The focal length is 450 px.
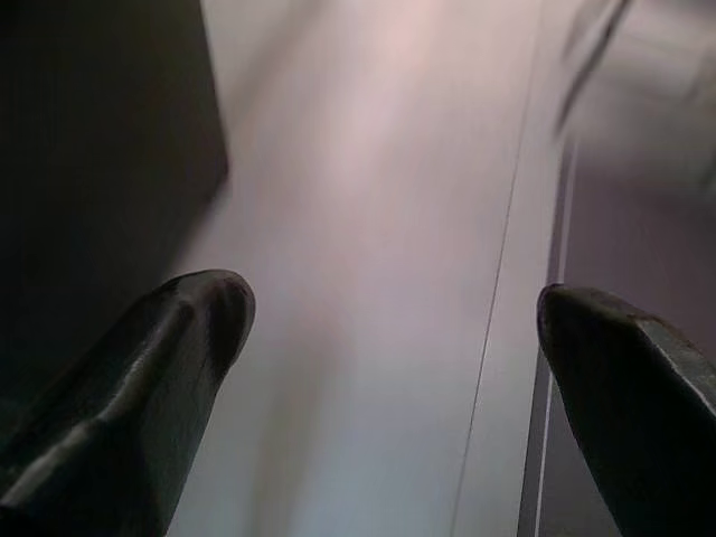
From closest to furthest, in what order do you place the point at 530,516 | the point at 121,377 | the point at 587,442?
the point at 121,377, the point at 587,442, the point at 530,516

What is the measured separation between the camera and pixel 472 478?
0.756 meters

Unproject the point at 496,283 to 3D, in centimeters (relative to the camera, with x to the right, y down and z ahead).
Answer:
(28.2, 4.2, 92.6)

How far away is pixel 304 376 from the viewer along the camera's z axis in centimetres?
81.3

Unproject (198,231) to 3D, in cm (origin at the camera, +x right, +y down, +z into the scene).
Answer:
(-29.6, -5.9, 84.0)

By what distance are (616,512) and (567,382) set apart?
2.3 cm

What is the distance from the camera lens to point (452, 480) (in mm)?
753

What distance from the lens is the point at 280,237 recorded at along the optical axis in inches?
36.88

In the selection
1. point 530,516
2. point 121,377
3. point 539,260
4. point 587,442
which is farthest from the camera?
point 539,260

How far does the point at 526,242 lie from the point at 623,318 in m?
0.967

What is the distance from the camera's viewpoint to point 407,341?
0.853 meters

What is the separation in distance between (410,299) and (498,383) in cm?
22.5

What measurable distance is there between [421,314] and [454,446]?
0.243m

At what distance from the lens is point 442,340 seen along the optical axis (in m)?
0.861

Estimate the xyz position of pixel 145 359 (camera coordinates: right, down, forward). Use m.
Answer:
(-0.030, 0.014, 0.063)

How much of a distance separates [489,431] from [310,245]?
48.6cm

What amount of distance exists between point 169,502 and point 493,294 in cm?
89.5

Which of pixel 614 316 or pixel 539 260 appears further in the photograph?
pixel 539 260

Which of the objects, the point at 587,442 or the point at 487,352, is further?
the point at 487,352

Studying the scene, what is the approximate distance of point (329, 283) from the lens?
0.896m

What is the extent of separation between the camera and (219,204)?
0.896 m

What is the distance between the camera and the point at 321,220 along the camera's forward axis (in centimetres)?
96.5

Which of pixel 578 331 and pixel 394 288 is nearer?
pixel 578 331
